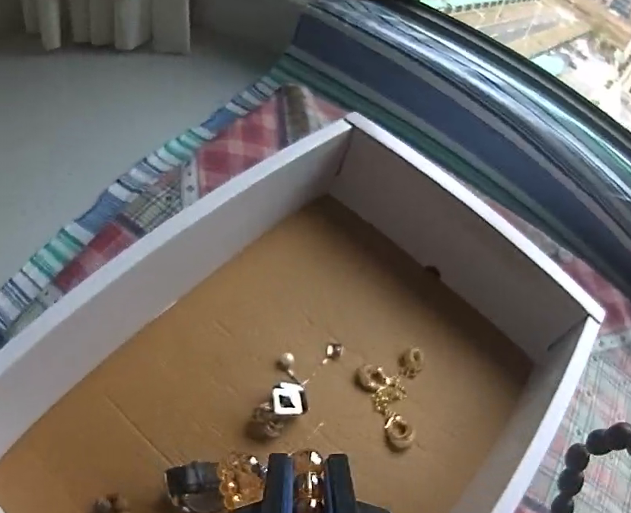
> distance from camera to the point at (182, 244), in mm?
345 mm
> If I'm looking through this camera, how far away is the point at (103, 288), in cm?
29.2 cm
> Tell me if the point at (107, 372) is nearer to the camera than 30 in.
yes
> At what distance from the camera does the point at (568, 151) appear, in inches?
20.1 in
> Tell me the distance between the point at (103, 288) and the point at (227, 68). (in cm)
47.0 cm
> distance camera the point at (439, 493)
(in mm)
341 mm
